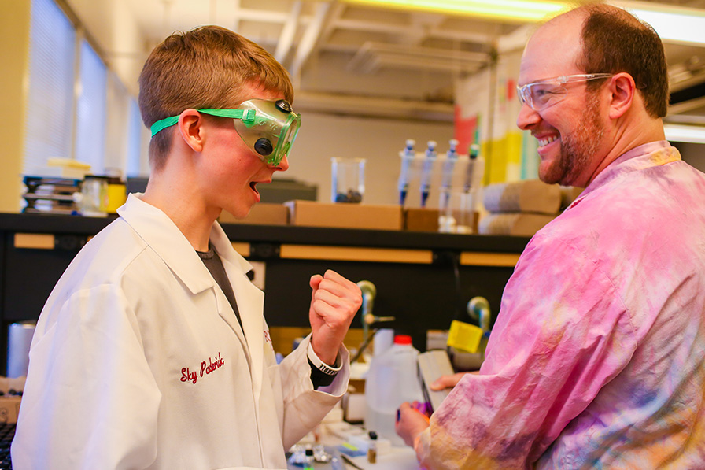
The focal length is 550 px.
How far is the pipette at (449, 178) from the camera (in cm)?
252.0
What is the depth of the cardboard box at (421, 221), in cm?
218.6
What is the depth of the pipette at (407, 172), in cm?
249.6
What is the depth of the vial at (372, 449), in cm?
167.8
